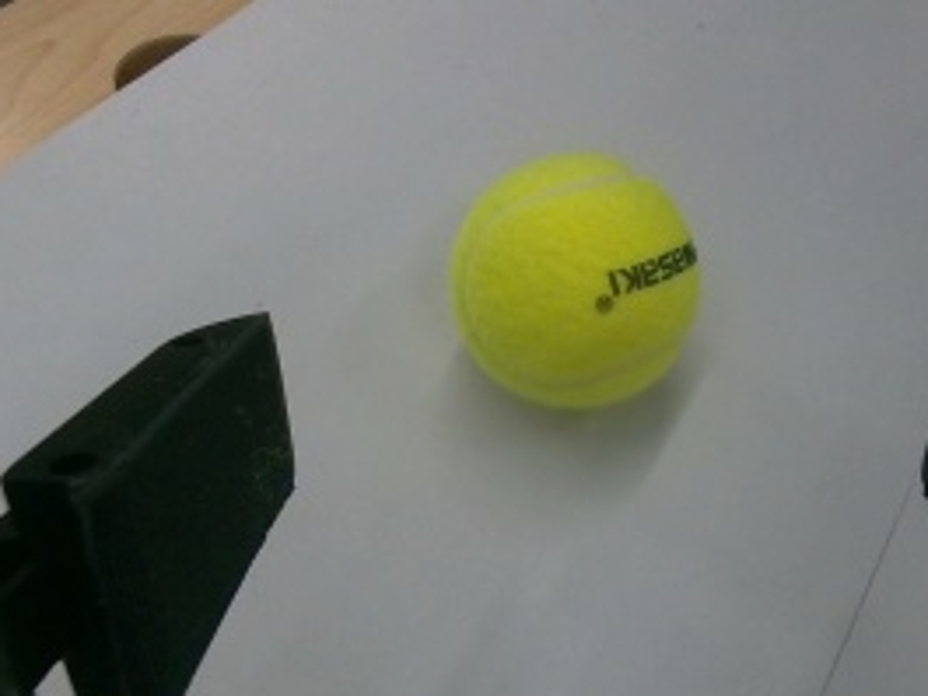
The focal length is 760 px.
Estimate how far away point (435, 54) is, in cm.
29.7
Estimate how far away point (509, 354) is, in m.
0.19
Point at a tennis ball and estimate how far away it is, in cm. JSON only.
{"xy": [572, 274], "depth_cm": 17.5}
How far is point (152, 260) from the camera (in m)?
0.24
